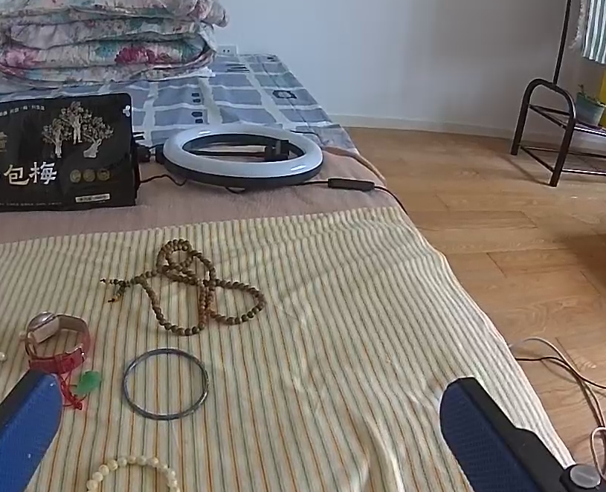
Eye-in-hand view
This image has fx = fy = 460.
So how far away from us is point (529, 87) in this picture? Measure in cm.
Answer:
175.2 centimeters.
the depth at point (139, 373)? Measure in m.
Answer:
0.350 meters.
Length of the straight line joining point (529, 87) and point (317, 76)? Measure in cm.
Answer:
94.7 centimeters.
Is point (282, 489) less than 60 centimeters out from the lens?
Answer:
Yep.
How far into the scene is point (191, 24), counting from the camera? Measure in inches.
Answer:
45.1 inches.
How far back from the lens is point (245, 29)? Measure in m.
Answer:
1.621 meters.
